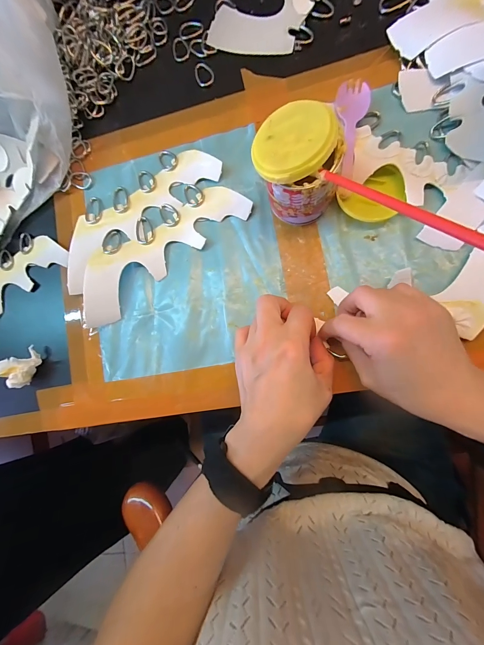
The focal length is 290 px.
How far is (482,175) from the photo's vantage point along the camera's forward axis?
254 mm

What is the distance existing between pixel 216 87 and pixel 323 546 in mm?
491

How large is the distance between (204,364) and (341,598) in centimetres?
21.9

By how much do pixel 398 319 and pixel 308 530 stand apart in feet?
0.784

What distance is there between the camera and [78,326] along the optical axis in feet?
1.106

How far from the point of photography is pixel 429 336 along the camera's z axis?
199 mm

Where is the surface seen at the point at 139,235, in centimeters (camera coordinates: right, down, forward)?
(-11.3, -9.6, 32.1)

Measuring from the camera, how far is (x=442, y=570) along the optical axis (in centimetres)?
24.0

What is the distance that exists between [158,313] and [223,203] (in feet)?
0.447

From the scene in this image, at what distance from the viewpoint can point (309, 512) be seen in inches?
12.11

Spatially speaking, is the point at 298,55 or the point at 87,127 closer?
the point at 298,55

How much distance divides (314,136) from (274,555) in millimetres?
345

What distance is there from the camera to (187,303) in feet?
1.022

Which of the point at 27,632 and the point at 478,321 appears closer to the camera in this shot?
the point at 478,321

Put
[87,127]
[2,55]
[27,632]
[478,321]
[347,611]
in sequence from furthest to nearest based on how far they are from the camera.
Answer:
1. [27,632]
2. [87,127]
3. [2,55]
4. [478,321]
5. [347,611]

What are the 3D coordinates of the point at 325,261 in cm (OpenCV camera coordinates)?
(8.2, -6.0, 28.7)

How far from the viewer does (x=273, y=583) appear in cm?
22.9

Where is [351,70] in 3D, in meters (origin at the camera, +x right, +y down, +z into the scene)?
(0.110, -0.255, 0.294)

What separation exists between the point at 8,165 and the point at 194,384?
34.6 cm

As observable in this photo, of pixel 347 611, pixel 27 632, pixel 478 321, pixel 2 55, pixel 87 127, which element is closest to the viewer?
pixel 347 611

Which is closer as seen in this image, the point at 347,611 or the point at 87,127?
the point at 347,611

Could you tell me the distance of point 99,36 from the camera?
1.108ft

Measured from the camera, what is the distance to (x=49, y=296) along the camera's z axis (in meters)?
0.351
